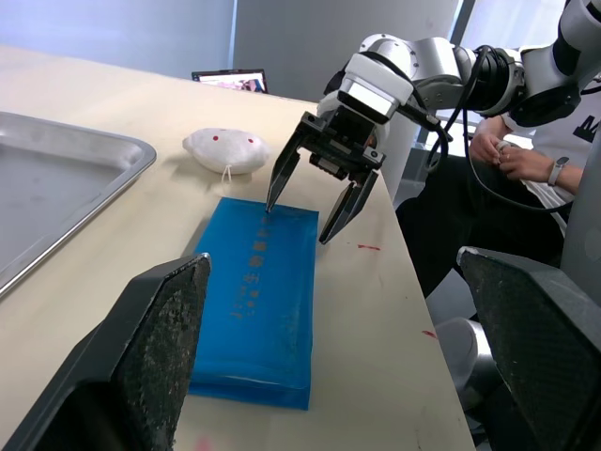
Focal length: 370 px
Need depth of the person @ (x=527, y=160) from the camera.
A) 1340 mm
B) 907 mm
B
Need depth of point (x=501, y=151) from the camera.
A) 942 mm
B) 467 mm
A
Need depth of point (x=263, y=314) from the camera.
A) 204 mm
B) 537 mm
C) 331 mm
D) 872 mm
A
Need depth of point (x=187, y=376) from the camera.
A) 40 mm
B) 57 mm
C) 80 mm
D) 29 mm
C
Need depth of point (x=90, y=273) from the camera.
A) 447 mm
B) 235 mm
B
